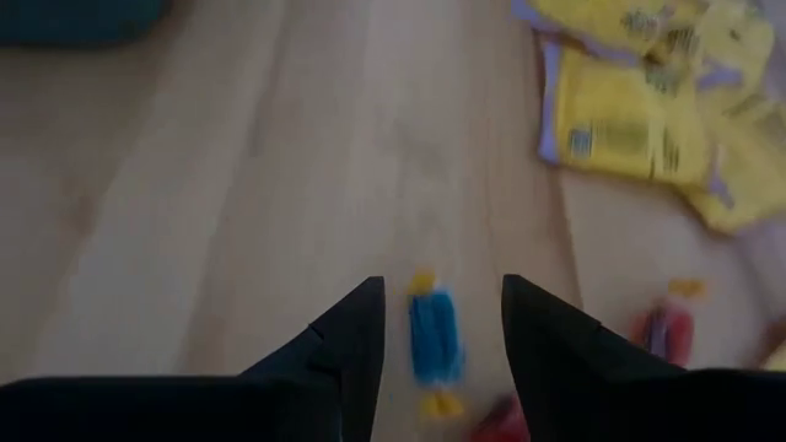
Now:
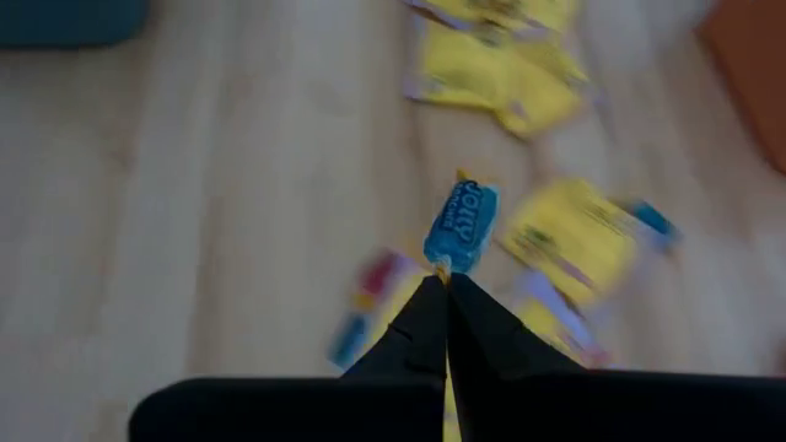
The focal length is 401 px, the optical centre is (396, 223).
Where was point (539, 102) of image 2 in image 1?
[749, 181]
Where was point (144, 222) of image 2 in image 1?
[90, 335]
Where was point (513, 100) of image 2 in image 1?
[712, 175]
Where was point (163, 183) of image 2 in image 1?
[140, 265]
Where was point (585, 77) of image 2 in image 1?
out of view
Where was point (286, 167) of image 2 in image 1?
[346, 254]
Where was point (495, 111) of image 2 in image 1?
[681, 188]
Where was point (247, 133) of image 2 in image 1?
[289, 191]
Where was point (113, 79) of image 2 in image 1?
[103, 94]
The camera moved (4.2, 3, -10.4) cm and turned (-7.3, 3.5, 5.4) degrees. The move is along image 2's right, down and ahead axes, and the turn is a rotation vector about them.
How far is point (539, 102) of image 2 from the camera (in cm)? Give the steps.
In image 1: (749, 181)
Lens distortion: small
With the camera's turn undone = (749, 181) rotated by (7.3, -3.5, -5.4) degrees = (709, 100)
Shift in x = 709 - 539 = 170 px
Pixels from centre = 709 - 396 = 313 px
Depth = (focal length * move right - pixels from centre * move ahead) / shift = (401 * 4.2 - 313 * (-10.4)) / 170 = (1684.2 - (-3255.2)) / 170 = 4939.4 / 170 = 29.1 cm
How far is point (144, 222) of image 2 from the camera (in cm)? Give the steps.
In image 1: (90, 335)
Lens distortion: small
With the camera's turn undone = (90, 335) rotated by (7.3, -3.5, -5.4) degrees = (70, 315)
Shift in y = 315 - 222 = 93 px
Pixels from centre = 315 - 223 = 92 px
Depth = (focal length * move down - pixels from centre * move ahead) / shift = (401 * 3 - 92 * (-10.4)) / 93 = (1203 - (-956.8)) / 93 = 2159.8 / 93 = 23.2 cm
